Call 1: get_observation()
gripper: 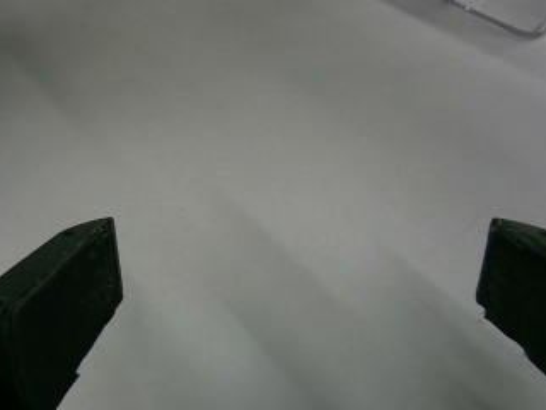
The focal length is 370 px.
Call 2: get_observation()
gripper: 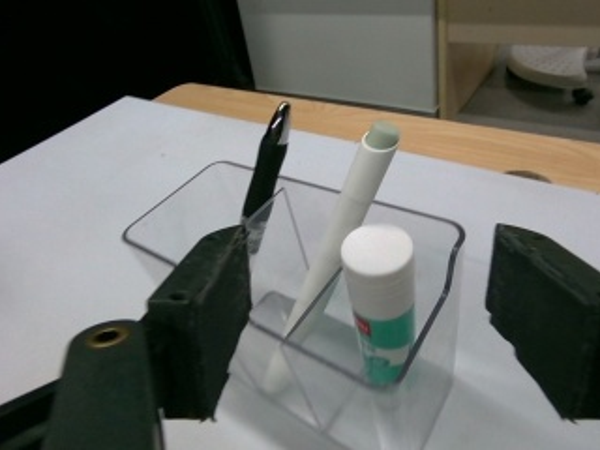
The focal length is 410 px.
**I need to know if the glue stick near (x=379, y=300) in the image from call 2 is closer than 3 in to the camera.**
no

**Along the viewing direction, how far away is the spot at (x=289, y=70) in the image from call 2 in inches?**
69.3 in

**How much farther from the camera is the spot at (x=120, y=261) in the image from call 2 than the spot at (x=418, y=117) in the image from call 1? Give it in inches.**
7.0 in

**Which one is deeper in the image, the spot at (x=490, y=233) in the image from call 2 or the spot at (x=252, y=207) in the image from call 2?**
the spot at (x=490, y=233) in the image from call 2

